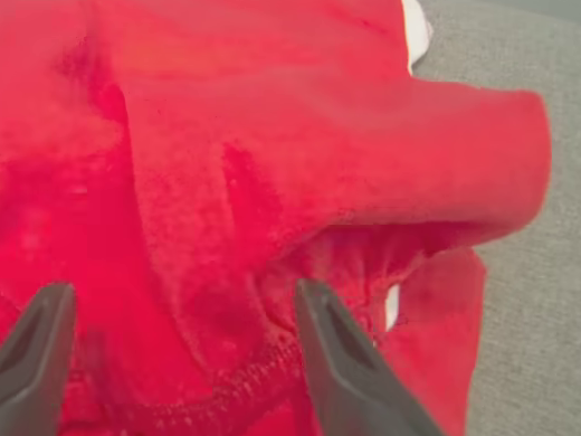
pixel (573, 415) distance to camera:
8 in
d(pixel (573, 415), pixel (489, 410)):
1 in
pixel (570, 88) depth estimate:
11 in
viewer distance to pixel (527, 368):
8 in
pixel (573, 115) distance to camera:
11 in
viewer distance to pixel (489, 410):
7 in
